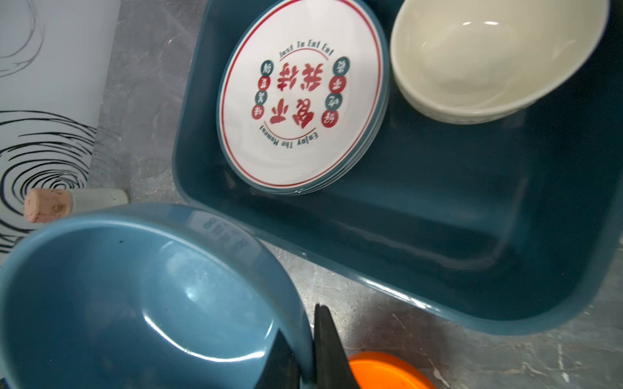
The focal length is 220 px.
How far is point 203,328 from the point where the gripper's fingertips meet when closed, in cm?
5.5

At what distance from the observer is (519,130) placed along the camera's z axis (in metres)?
0.179

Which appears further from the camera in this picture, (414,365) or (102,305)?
(414,365)

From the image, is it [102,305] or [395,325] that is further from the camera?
[395,325]

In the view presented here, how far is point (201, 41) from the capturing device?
0.817 feet

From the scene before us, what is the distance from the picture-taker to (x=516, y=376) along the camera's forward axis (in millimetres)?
175

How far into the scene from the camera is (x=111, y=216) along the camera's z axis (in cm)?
6.4

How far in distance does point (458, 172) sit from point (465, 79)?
0.073 m

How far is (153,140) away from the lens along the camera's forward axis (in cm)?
39.2

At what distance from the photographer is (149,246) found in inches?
3.93

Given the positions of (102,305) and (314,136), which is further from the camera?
(314,136)

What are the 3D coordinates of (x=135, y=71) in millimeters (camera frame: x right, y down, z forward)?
(-336, -226, 433)

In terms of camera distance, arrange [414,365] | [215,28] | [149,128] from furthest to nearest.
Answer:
[149,128], [215,28], [414,365]

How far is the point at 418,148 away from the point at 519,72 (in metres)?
0.083

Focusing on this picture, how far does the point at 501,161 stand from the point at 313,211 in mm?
176

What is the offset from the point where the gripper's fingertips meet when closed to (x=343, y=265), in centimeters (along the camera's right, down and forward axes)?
(3.1, 0.2, 7.1)

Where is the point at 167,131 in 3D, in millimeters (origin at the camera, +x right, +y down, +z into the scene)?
(-237, -100, 379)

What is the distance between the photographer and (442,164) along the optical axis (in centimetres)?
20.2

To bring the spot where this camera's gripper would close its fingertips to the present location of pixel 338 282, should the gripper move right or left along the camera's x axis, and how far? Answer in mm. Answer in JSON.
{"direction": "right", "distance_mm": 39}

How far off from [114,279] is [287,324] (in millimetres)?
92

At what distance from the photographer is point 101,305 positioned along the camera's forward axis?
0.101m

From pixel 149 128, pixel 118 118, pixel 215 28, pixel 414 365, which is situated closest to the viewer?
pixel 414 365

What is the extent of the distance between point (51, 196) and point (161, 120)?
0.612ft

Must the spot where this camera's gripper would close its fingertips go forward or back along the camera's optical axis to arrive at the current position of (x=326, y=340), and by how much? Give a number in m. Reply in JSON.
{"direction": "back", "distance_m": 0.023}

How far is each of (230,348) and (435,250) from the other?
182mm

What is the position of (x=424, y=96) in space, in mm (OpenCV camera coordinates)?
(94, -70, 170)

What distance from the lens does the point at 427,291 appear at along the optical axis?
0.152m
